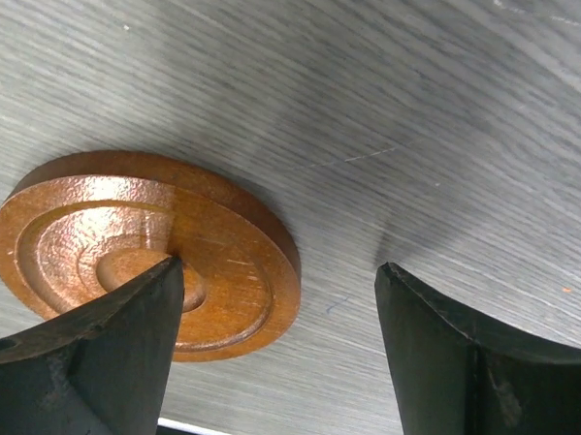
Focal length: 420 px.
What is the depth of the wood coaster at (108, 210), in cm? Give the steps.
Real span: about 9.9 cm
Edge pixels: (3, 204), (299, 300)
Span in pixels = sqrt((299 - 3)^2 + (300 - 204)^2) = 311 px
Distance = focal length * real span / span in pixels = 420 * 9.9 / 311 = 13.4 cm
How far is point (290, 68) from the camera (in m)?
0.10
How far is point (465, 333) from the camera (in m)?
0.08
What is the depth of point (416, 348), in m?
0.10
